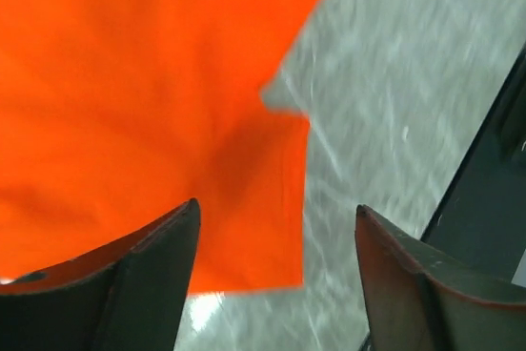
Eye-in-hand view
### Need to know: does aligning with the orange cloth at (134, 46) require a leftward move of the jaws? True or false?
True.

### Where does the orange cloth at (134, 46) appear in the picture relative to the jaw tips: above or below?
Above.

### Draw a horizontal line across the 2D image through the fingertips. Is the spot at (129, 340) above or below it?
Below.

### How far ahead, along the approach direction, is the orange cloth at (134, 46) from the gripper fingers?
16.5 cm.

